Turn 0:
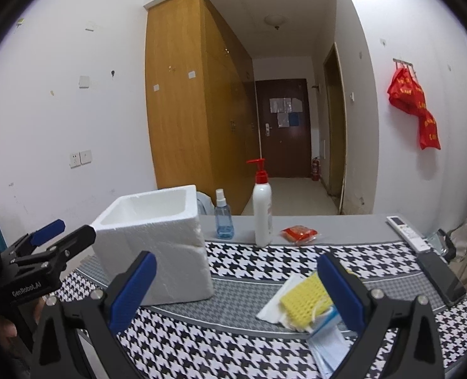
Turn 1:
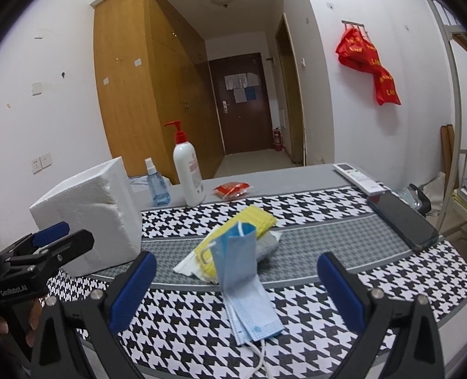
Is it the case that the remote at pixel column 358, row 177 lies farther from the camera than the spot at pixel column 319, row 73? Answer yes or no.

No

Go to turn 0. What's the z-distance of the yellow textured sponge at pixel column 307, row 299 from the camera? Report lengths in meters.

0.228 m

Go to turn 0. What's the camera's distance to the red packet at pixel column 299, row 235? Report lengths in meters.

0.424 m

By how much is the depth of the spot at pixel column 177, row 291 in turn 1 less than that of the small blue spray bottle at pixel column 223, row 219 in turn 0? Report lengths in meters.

0.257 m

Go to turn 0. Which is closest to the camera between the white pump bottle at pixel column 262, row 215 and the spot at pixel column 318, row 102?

The white pump bottle at pixel column 262, row 215

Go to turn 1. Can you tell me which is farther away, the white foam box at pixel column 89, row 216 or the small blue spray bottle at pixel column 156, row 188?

The small blue spray bottle

